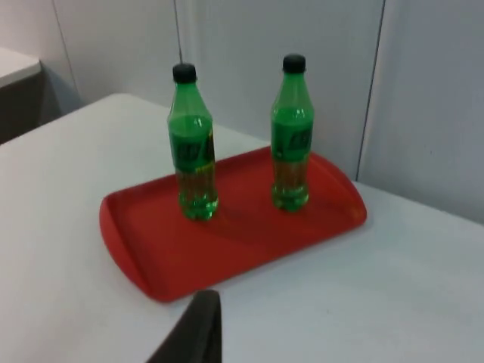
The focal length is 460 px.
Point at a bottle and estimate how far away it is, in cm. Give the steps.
Location: (190, 128)
Endpoints: (170, 143), (212, 140)
Apparent span = sqrt((212 - 170)^2 + (143 - 140)^2) = 42 px
Actual span: about 5.8 cm
Depth = focal length * actual span / apparent span = 460 * 5.8 / 42 = 63.5 cm
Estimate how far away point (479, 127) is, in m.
0.639
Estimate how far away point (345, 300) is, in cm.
57.6
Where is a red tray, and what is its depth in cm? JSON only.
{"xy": [174, 256], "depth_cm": 64.3}
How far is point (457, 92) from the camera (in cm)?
63.1
